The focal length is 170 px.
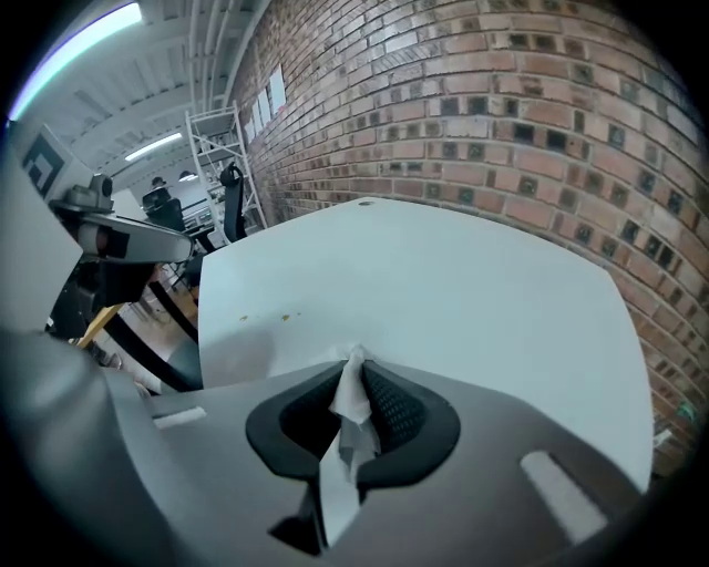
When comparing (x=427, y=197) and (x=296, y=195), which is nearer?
(x=427, y=197)

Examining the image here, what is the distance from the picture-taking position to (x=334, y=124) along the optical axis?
56.1cm

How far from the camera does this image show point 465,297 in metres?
0.166

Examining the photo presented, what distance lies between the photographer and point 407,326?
0.147 meters

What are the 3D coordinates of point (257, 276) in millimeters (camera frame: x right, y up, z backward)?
(-154, 4, -238)

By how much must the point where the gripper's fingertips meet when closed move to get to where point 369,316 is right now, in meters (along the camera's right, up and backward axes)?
(0.019, 0.017, -0.054)

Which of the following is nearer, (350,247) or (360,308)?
(360,308)

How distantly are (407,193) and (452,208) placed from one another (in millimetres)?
162

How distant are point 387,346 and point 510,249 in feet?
0.958

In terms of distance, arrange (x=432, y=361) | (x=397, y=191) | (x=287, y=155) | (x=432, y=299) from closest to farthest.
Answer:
(x=432, y=361) → (x=432, y=299) → (x=397, y=191) → (x=287, y=155)

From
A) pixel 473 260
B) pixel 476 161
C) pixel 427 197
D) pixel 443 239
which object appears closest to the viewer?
pixel 473 260

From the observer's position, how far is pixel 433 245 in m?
0.264

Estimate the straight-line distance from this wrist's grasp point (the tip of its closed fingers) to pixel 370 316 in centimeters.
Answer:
6.0

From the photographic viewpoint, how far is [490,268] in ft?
0.659

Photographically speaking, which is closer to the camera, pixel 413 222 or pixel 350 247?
pixel 350 247

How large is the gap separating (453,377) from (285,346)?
14.2 centimetres

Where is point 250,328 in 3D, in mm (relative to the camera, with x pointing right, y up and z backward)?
(-113, -53, -158)

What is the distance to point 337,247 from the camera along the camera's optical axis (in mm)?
284

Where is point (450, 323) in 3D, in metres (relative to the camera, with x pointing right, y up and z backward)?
(0.088, -0.042, -0.142)

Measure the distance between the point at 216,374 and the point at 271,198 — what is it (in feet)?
6.094

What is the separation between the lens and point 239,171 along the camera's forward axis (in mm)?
1022

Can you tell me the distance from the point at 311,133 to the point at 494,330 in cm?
102.6

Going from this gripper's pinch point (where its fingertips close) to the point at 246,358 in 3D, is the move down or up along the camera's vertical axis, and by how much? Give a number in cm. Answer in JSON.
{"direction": "down", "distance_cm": 2.0}

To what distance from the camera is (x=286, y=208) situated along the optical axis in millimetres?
1347

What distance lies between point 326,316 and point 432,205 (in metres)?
0.485

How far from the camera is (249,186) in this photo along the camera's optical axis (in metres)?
1.824

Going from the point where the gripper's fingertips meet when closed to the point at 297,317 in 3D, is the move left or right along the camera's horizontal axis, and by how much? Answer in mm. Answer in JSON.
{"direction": "left", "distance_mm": 55}
